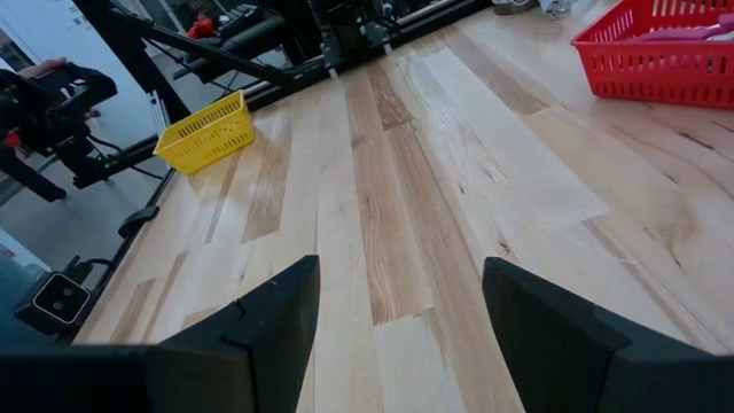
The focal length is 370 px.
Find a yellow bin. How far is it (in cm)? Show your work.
Position in the image: (208, 135)
Edges: (162, 158), (249, 114)
Size in the image = √((249 - 162)² + (158 - 114)²) = 97 px
Physical size ≈ 14.9 cm
Depth = focal length × physical size / size in the image = 370 × 14.9 / 97 = 56.8 cm
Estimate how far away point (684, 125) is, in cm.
27.7
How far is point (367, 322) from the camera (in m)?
0.254
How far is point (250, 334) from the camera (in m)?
0.063
